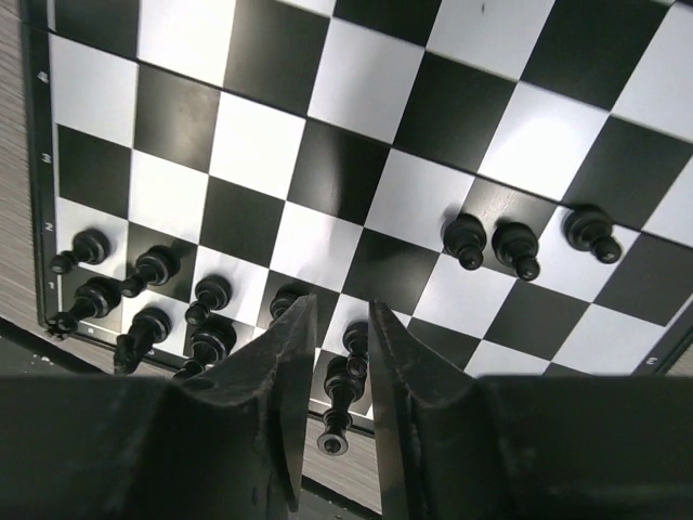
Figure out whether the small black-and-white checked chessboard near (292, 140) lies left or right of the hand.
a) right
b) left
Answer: b
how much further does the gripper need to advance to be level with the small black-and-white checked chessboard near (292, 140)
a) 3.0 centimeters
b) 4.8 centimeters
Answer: b
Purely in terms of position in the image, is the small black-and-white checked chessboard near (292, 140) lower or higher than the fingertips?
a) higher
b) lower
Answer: a
